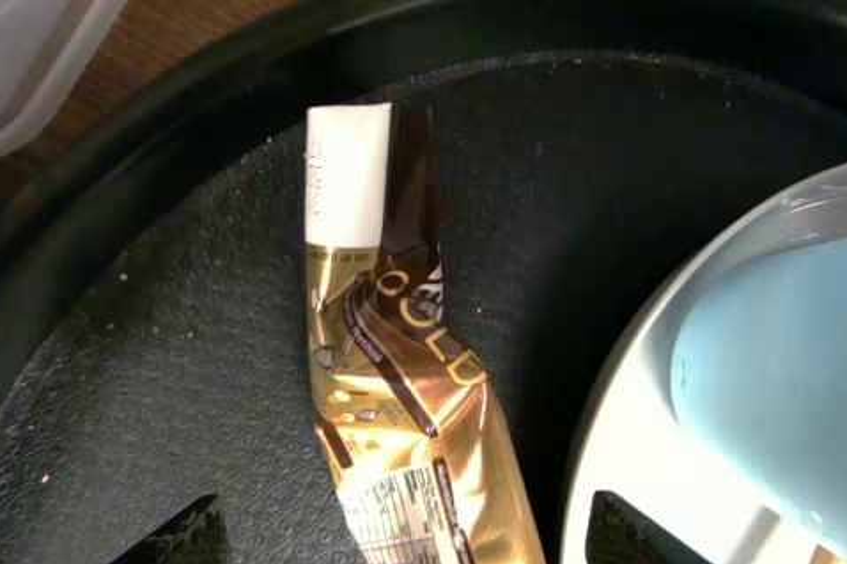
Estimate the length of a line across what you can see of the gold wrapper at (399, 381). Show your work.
True span: about 3.5 cm
Endpoints: (315, 404), (480, 361)
Apparent span = sqrt((480 - 315)^2 + (404 - 361)^2) = 171 px
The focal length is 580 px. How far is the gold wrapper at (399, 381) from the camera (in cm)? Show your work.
Distance from the camera = focal length * true span / apparent span = 580 * 3.5 / 171 = 11.9 cm
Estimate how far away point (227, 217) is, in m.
0.126
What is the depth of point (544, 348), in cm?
14.3
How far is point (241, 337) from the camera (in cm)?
13.0
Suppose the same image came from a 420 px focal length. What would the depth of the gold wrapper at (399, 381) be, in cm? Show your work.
Distance from the camera = focal length * true span / apparent span = 420 * 3.5 / 171 = 8.6 cm
